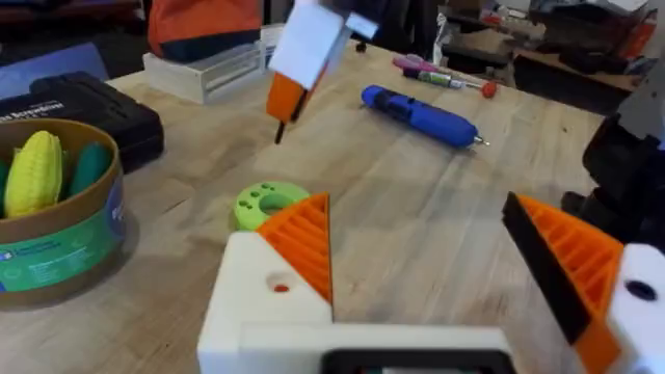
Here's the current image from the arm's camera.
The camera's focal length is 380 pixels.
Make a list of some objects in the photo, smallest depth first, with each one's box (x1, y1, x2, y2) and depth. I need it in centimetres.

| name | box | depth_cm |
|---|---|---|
| brown round container | [0, 119, 124, 308] | 26.7 |
| yellow toy corn | [5, 131, 62, 218] | 27.7 |
| green ring | [234, 182, 310, 231] | 40.1 |
| black plastic case | [0, 72, 164, 172] | 42.6 |
| orange fabric bag | [149, 0, 262, 62] | 56.4 |
| blue electric screwdriver | [362, 85, 489, 149] | 57.4 |

